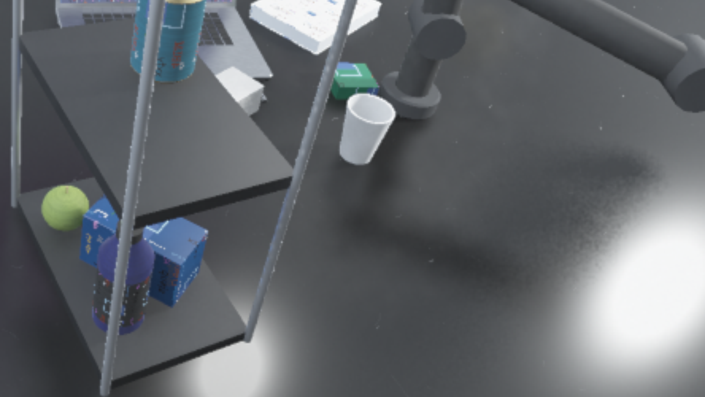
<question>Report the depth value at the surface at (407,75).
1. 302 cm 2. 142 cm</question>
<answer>2</answer>
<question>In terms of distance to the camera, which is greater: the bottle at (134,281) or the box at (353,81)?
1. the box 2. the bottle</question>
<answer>1</answer>
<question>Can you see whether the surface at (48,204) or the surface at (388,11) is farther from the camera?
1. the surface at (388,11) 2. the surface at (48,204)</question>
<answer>1</answer>
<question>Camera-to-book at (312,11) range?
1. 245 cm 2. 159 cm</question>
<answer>2</answer>
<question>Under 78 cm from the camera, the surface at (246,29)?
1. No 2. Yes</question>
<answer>1</answer>
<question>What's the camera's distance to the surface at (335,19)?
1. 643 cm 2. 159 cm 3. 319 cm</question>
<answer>2</answer>
